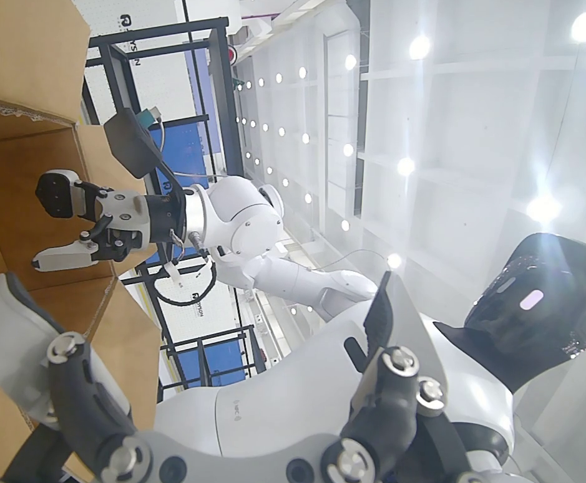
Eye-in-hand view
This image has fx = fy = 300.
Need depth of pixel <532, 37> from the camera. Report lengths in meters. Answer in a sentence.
The camera's distance to pixel <532, 37> comes out to 4.00 m.
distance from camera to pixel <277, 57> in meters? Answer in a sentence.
From where the picture was taken, pixel <277, 57> is about 7.87 m away.
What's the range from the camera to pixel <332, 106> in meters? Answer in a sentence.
Pixel <332, 106> sits 6.96 m from the camera.
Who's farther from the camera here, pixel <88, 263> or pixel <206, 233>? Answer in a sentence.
Comparing pixel <206, 233> and pixel <88, 263>, the more distant object is pixel <206, 233>.
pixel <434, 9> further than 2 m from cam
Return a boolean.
True
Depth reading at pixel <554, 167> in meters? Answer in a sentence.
Looking through the camera, pixel <554, 167> is about 4.34 m away.
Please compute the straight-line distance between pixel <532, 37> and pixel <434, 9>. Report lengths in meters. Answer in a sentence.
The straight-line distance between pixel <532, 37> and pixel <434, 9> is 1.42 m.
